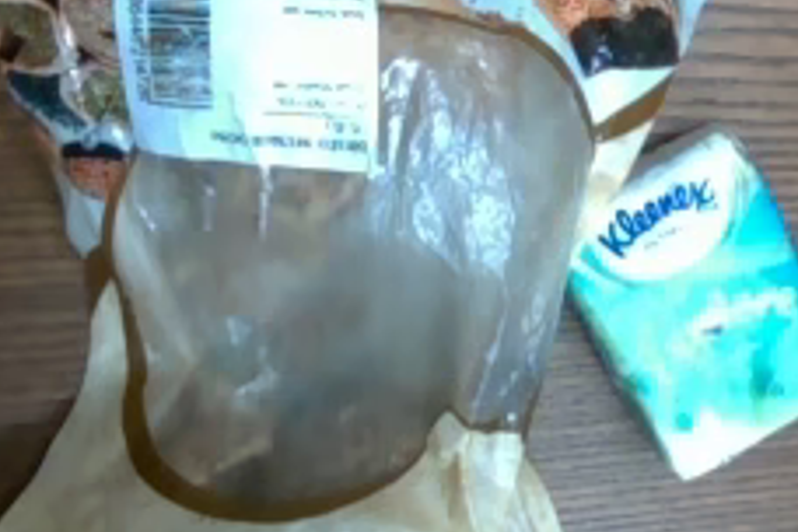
the Kleenex tissue pack aperture needed = 2.0 inches
longest side of the Kleenex tissue pack = 2.9 inches
3D distance between the Kleenex tissue pack seen at (687, 281) and the bag seen at (337, 82) = 3.8 inches
the bag/the Kleenex tissue pack closer to camera = the bag
